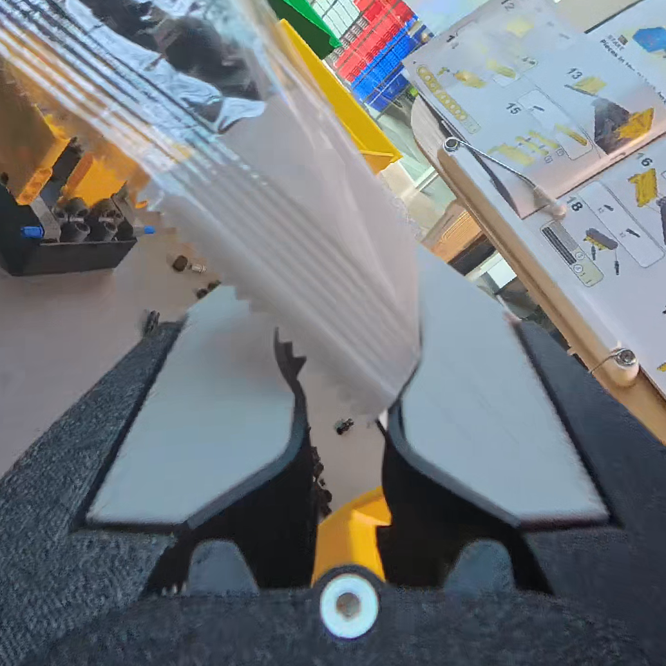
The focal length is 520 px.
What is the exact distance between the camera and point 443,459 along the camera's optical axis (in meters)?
0.07

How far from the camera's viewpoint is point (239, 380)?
0.09m

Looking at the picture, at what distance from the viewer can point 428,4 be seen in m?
4.21

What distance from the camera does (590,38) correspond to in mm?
369

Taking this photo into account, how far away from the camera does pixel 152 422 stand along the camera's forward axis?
79 millimetres

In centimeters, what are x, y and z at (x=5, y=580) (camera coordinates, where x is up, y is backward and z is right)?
(-2.6, -6.3, -3.6)

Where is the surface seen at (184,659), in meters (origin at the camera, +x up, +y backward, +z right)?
(-0.029, -0.052, -0.013)

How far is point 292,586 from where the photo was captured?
9.74 inches

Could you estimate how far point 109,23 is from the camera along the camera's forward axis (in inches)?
3.24

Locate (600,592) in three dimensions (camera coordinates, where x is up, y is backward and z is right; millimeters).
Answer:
(-28, -59, 29)

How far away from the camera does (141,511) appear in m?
0.07

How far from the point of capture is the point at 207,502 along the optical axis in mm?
69
